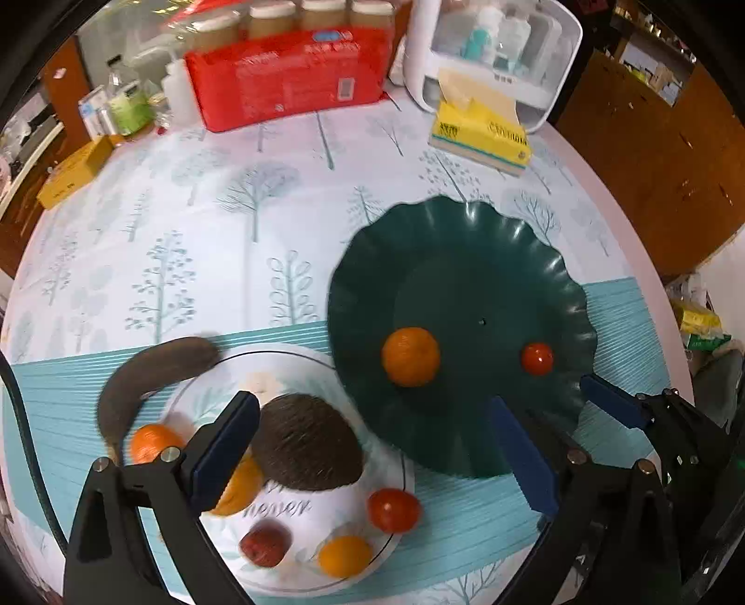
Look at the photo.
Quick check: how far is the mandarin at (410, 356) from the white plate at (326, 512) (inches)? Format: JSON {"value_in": 4.9}
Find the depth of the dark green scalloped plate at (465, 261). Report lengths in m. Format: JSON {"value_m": 0.246}
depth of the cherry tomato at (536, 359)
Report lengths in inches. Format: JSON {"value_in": 7.6}
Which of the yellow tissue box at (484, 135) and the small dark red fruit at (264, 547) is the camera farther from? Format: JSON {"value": "yellow tissue box"}
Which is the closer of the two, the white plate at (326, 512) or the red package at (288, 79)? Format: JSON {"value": "white plate"}
